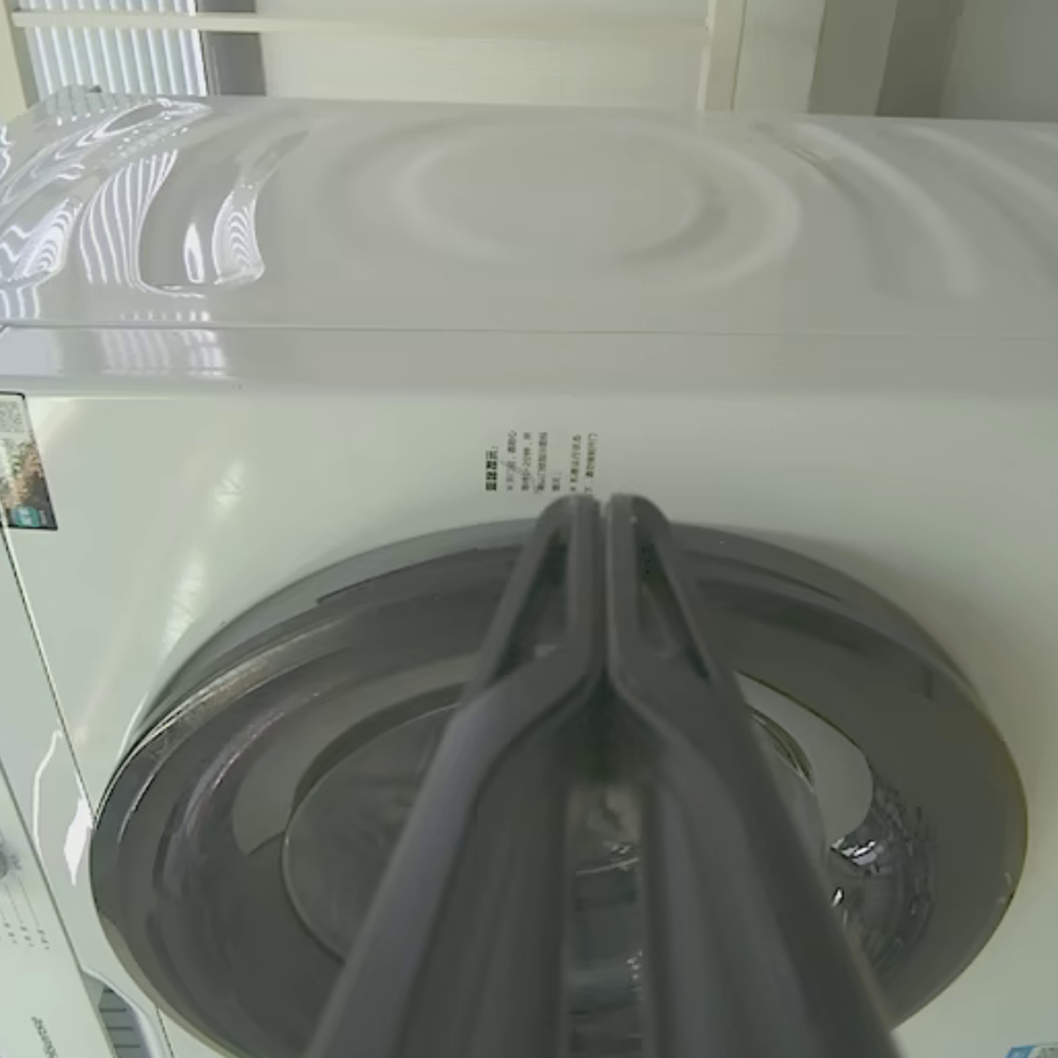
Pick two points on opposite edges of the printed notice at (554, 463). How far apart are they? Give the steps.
Actual size ≈ 4.8 cm
Edges: (482, 463), (597, 463)
Size in pixels = 597 - 482 = 115 px
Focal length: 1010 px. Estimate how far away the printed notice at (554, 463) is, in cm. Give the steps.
Depth = focal length · actual size / size in pixels = 1010 · 4.8 / 115 = 42.2 cm
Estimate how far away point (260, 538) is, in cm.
43.4
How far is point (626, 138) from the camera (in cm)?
72.6
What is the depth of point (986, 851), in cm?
51.6
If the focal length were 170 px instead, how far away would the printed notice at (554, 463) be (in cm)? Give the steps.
Depth = focal length · actual size / size in pixels = 170 · 4.8 / 115 = 7.1 cm
